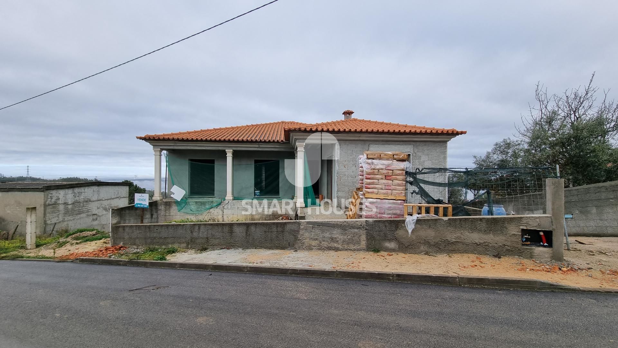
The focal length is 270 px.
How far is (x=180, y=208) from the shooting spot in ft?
36.3

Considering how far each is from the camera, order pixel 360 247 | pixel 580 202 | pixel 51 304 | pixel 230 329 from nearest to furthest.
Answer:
pixel 230 329 → pixel 51 304 → pixel 360 247 → pixel 580 202

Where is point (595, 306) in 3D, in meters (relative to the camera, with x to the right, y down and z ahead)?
(4.25, 1.96, 3.99)

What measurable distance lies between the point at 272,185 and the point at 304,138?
133 inches

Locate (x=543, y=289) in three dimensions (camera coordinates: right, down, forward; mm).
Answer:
(4134, 2037, 4738)

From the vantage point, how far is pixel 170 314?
3.83 metres

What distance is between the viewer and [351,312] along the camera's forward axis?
381 centimetres

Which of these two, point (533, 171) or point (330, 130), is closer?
point (533, 171)

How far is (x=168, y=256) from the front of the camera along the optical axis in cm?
748

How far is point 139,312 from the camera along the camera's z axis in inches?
154

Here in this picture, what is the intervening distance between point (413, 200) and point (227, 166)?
7858 mm

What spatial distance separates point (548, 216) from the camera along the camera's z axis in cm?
587

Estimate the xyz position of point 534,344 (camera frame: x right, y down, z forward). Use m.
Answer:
(2.49, 1.88, 2.97)

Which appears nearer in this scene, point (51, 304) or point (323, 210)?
point (51, 304)

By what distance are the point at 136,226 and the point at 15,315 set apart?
4689mm

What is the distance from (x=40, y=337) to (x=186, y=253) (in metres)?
4.35

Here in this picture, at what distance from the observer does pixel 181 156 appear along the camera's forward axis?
13055mm

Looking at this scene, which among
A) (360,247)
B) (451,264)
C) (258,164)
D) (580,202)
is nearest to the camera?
(451,264)

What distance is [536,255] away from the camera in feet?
19.3

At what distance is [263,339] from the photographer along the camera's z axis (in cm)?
307

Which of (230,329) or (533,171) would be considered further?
(533,171)

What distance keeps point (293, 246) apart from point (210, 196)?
7.03 metres

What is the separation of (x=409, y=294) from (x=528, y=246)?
11.5ft
